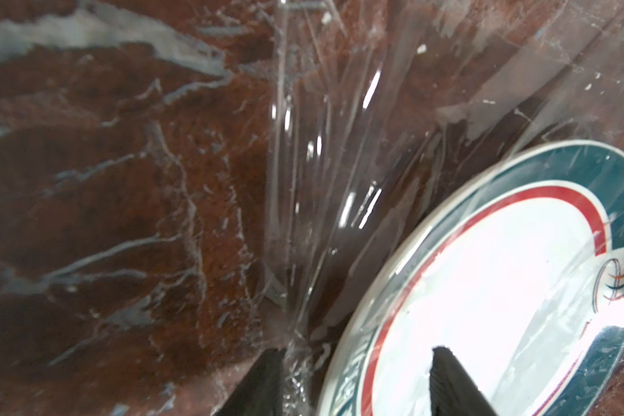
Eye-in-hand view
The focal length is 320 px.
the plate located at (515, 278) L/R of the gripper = right
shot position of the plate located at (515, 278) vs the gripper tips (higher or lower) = higher
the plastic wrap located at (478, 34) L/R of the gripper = right
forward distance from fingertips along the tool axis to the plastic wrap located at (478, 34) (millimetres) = 49
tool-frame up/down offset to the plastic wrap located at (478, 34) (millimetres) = 83 up
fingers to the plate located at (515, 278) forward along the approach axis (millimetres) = 43
